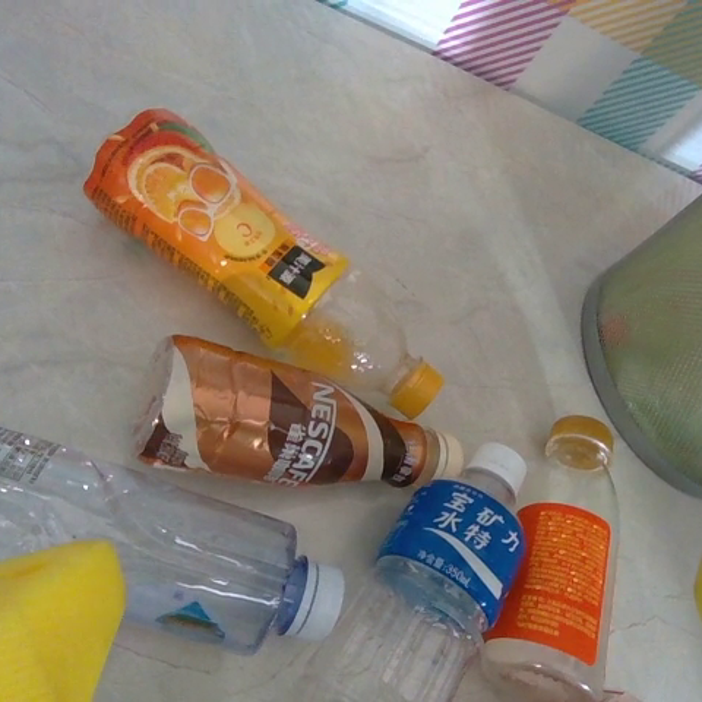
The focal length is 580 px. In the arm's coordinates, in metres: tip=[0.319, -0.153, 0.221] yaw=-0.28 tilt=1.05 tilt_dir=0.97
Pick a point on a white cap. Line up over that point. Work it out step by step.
White cap: pixel (322, 601)
Where the gripper would land: (200, 632)
Gap right in the picture ≈ 0.046 m
Gap up in the picture ≈ 0.012 m
Picture right, in the arm's axes = (cos(yaw), sin(yaw)) = (cos(-0.28), sin(-0.28)) = (0.961, -0.276)
Picture up, in the arm's axes = (-sin(yaw), cos(yaw)) = (0.276, 0.961)
Move = gap right × picture right + gap up × picture up = 0.046 × (0.961, -0.276) + 0.012 × (0.276, 0.961) = (0.048, -0.001) m
New position = tip + move = (0.319, -0.153) + (0.048, -0.001) = (0.367, -0.154) m
Length of the move = √(0.048² + (-0.001)²) = 0.048 m
Lined up before moving (within 0.02 m)? 0.048 ≥ 0.02, so no
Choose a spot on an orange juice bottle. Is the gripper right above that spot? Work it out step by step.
Orange juice bottle: pixel (224, 240)
Where the gripper would land: (200, 632)
Gap right in the picture ≈ -0.020 m (as if seen from straight overhead; perspective puts the point's pixel right of the landing spot)
Gap up in the picture ≈ 0.169 m
Picture right, in the arm's axes = (cos(yaw), sin(yaw)) = (cos(-0.28), sin(-0.28)) = (0.961, -0.276)
Picture up, in the arm's axes = (-sin(yaw), cos(yaw)) = (0.276, 0.961)
Move = gap right × picture right + gap up × picture up = -0.020 × (0.961, -0.276) + 0.169 × (0.276, 0.961) = (0.027, 0.168) m
New position = tip + move = (0.319, -0.153) + (0.027, 0.168) = (0.346, 0.015) m
Length of the move = √(0.027² + 0.168²) = 0.170 m
Lined up (within 0.02 m)? 0.170 ≥ 0.02, so no
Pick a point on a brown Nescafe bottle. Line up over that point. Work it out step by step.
Brown Nescafe bottle: pixel (280, 432)
Where the gripper would land: (200, 632)
Gap right in the picture ≈ 0.016 m
Gap up in the picture ≈ 0.077 m
Picture right, in the arm's axes = (cos(yaw), sin(yaw)) = (cos(-0.28), sin(-0.28)) = (0.961, -0.276)
Picture up, in the arm's axes = (-sin(yaw), cos(yaw)) = (0.276, 0.961)
Move = gap right × picture right + gap up × picture up = 0.016 × (0.961, -0.276) + 0.077 × (0.276, 0.961) = (0.037, 0.070) m
New position = tip + move = (0.319, -0.153) + (0.037, 0.070) = (0.356, -0.083) m
Length of the move = √(0.037² + 0.070²) = 0.079 m
Lined up before moving (within 0.02 m)? 0.079 ≥ 0.02, so no
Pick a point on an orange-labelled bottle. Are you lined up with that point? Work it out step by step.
Orange-labelled bottle: pixel (559, 571)
Where the gripper would land: (200, 632)
Gap right in the picture ≈ 0.164 m
Gap up in the picture ≈ 0.030 m
Picture right, in the arm's axes = (cos(yaw), sin(yaw)) = (cos(-0.28), sin(-0.28)) = (0.961, -0.276)
Picture up, in the arm's axes = (-sin(yaw), cos(yaw)) = (0.276, 0.961)
Move = gap right × picture right + gap up × picture up = 0.164 × (0.961, -0.276) + 0.030 × (0.276, 0.961) = (0.166, -0.016) m
New position = tip + move = (0.319, -0.153) + (0.166, -0.016) = (0.485, -0.169) m
Length of the move = √(0.166² + (-0.016)²) = 0.167 m
Lined up (within 0.02 m)? 0.167 ≥ 0.02, so no
